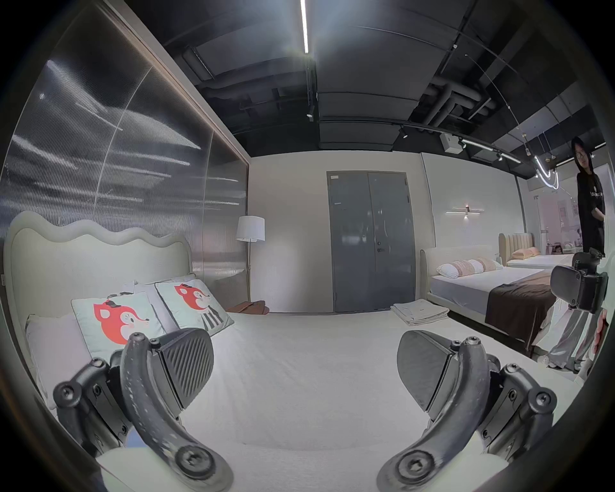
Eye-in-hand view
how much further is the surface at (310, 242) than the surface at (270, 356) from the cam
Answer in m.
2.16m
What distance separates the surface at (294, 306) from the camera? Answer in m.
2.83m
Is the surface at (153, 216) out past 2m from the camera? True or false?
False
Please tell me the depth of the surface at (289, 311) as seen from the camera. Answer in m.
2.83m
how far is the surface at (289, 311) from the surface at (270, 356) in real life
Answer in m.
2.20m
